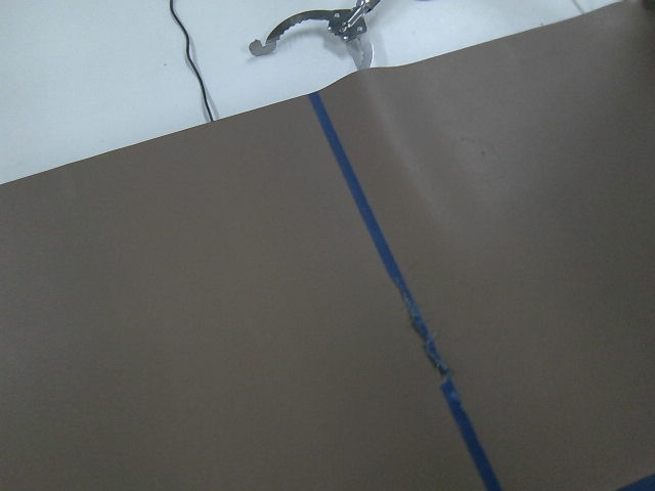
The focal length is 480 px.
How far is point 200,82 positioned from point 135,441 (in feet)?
1.388

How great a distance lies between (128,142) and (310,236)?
0.964 ft

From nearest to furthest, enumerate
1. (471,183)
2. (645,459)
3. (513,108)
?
(645,459) < (471,183) < (513,108)

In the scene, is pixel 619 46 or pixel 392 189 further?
pixel 619 46

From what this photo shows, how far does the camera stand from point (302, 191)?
16.28 inches

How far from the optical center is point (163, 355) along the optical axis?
1.196ft

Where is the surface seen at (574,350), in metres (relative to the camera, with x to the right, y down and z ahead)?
(0.188, 0.078, 0.362)

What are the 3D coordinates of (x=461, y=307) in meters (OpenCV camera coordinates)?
(0.105, 0.047, 0.375)

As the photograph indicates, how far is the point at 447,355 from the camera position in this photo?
36.2 centimetres

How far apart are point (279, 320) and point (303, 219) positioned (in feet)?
0.291

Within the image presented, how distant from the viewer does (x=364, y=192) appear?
0.413 metres

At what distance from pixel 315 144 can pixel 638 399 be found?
0.325 meters

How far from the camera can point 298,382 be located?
1.169ft

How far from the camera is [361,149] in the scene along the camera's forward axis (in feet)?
1.402

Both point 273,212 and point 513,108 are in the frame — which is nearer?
point 273,212

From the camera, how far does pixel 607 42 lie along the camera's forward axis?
0.470 meters

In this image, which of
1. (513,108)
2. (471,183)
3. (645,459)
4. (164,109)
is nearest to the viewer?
(645,459)

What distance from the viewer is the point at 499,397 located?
13.78 inches

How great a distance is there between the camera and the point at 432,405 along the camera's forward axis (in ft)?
1.144

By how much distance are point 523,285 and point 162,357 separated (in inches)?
11.36

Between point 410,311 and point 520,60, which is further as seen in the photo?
point 520,60

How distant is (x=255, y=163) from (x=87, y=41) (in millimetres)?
367

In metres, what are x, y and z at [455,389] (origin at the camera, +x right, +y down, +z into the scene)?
(0.095, 0.105, 0.353)
